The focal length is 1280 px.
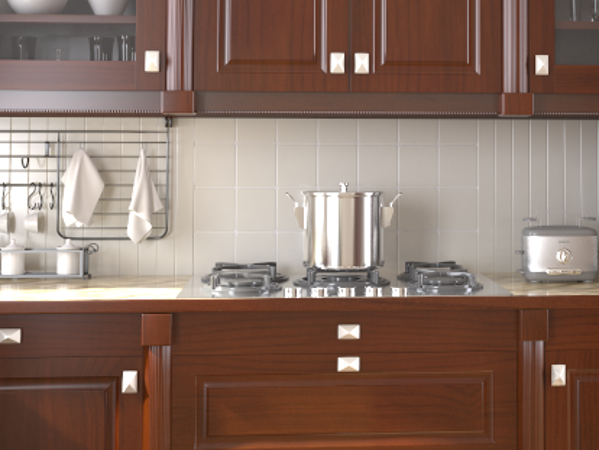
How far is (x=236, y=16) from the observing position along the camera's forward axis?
10.5ft

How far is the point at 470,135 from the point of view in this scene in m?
3.68

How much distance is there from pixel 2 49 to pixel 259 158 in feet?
2.68

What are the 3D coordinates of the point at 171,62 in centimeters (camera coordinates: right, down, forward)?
(-32, -40, 319)

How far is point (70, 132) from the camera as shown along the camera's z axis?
3.65m

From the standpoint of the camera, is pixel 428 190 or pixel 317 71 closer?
pixel 317 71

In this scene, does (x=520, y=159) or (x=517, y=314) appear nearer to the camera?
(x=517, y=314)

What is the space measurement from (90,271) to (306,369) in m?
0.85

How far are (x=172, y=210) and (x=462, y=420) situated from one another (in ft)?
3.49

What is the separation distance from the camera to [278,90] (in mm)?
3214

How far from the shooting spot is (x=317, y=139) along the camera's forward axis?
3.68 meters

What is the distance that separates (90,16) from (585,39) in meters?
1.25

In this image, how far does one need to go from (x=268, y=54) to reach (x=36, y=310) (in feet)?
2.71

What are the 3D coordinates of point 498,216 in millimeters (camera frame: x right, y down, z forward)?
(578, -24, 3697)

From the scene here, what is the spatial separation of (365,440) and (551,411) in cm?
46

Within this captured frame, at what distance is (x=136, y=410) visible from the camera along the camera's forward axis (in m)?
3.14

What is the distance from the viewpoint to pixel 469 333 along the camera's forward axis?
3.13m

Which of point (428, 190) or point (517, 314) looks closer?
point (517, 314)

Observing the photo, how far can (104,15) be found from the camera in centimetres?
320

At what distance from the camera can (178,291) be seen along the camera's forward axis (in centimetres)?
325

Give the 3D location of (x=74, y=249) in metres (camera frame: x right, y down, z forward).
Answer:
(-0.61, 0.06, 3.57)
